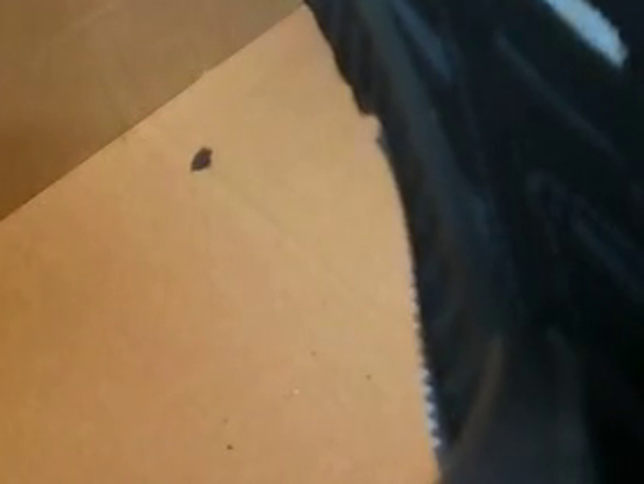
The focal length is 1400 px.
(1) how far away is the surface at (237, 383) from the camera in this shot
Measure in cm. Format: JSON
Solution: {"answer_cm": 35.8}
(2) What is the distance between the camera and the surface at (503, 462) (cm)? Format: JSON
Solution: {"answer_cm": 9.0}
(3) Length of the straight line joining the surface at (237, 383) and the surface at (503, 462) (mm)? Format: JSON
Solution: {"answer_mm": 271}
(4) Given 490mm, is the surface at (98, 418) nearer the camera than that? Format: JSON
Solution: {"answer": true}
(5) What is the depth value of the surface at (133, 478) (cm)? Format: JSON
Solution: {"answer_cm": 34.6}
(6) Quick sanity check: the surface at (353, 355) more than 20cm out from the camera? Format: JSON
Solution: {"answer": true}
